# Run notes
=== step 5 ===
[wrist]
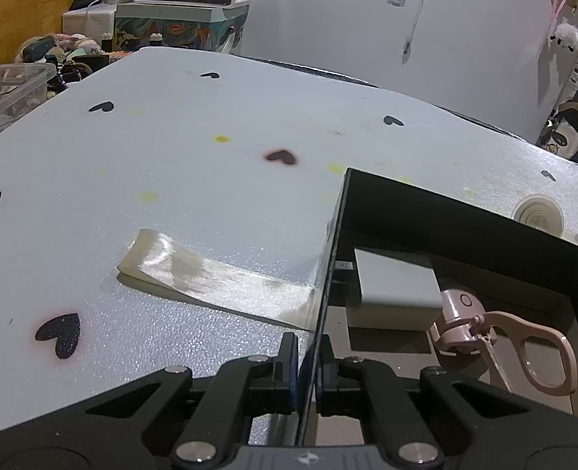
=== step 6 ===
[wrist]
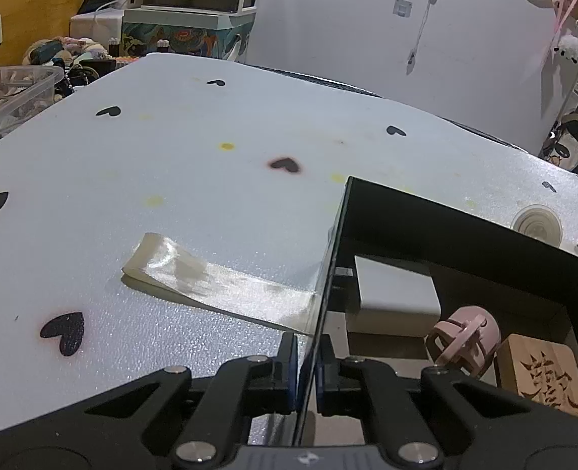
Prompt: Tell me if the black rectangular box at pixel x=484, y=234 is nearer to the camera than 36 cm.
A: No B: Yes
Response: B

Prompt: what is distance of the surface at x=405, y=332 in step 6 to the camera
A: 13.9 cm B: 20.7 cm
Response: B

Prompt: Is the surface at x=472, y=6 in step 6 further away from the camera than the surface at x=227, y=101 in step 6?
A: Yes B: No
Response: A

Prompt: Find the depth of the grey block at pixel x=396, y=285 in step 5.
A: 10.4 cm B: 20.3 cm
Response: B

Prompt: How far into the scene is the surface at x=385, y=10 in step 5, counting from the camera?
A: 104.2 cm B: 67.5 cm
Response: A

